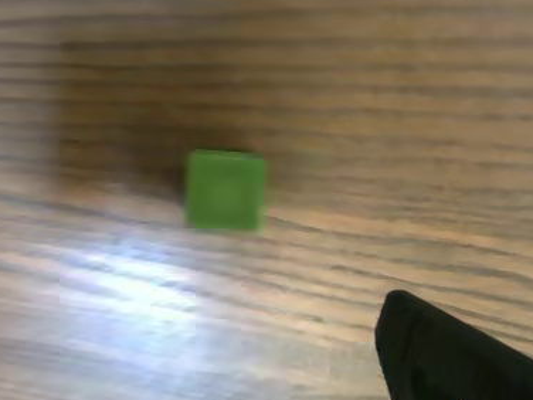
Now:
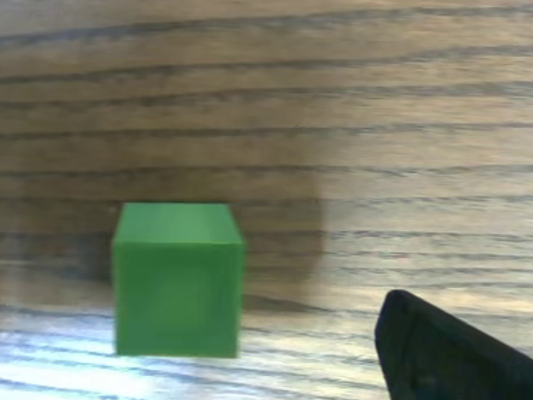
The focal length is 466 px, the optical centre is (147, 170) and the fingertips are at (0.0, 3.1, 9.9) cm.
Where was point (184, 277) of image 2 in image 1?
[228, 180]
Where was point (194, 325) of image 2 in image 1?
[234, 211]
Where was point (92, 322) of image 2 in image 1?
[163, 231]
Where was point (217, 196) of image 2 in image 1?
[247, 148]
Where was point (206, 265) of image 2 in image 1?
[241, 174]
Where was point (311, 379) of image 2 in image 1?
[306, 280]
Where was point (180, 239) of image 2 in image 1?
[227, 158]
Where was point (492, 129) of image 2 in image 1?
[426, 116]
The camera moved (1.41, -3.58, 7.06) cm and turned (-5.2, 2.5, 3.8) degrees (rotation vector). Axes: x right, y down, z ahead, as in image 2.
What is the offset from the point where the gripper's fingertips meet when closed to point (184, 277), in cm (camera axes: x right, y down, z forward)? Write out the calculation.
Same point in image 1: (228, 180)
Lens distortion: small
Corrected for the turn = (228, 180) rotated by (5.2, -2.5, -3.8) degrees = (206, 133)
Parallax in y = 133 - 277 = -144 px
Pixels from centre = 133 - 170 = -37 px
Depth = (focal length · move down - pixels from centre · move ahead) / parallax = (466 · (-3.58) - (-37) · 7.06) / (-144) = (-1668.28 - (-261.22)) / (-144) = -1407.06 / (-144) = 9.8 cm
Right of the camera = (x - centre x) · depth / focal length = (184 - 147) · 9.8 / 466 = 0.8 cm
Down from the camera = (y - centre y) · depth / focal length = (277 - 170) · 9.8 / 466 = 2.3 cm
From the fingertips = (right, down, depth) - fingertips = (0.8, 2.3, 9.8) - (0.0, 3.1, 9.9) = (0.8, -0.8, -0.1) cm
Would closing now pinch that exact spot? yes
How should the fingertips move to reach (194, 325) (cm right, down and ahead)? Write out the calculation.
Same point in image 1: (234, 211)
Lens distortion: small
Corrected for the turn = (234, 211) rotated by (5.2, -2.5, -3.8) degrees = (214, 163)
Parallax in y = 163 - 325 = -162 px
Pixels from centre = 163 - 170 = -7 px
Depth = (focal length · move down - pixels from centre · move ahead) / parallax = (466 · (-3.58) - (-7) · 7.06) / (-162) = (-1668.28 - (-49.42)) / (-162) = -1618.86 / (-162) = 10.0 cm
Right of the camera = (x - centre x) · depth / focal length = (194 - 147) · 10.0 / 466 = 1.0 cm
Down from the camera = (y - centre y) · depth / focal length = (325 - 170) · 10.0 / 466 = 3.3 cm
From the fingertips = (right, down, depth) - fingertips = (1.0, 3.3, 10.0) - (0.0, 3.1, 9.9) = (1.0, 0.2, 0.1) cm
Would closing now pinch that exact spot? yes
